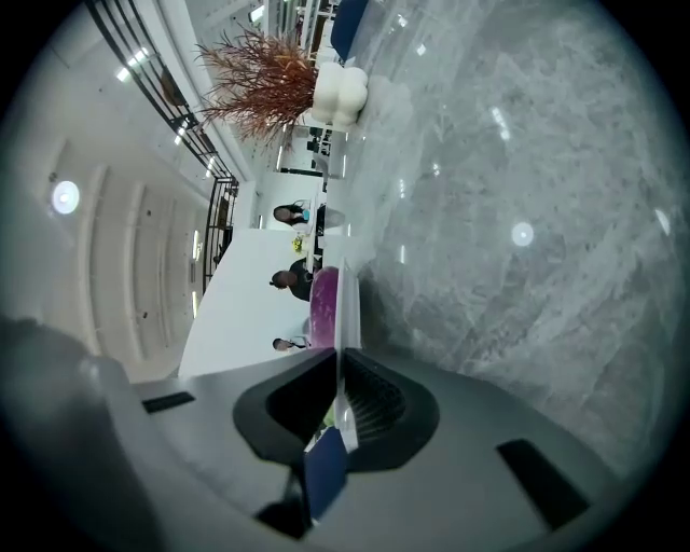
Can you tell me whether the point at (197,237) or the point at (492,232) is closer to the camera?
point at (492,232)
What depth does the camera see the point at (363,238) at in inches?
8.0
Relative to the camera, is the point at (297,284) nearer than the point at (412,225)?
No.
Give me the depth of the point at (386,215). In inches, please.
5.7
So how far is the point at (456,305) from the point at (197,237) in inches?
345.6
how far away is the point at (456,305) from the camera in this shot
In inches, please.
2.8
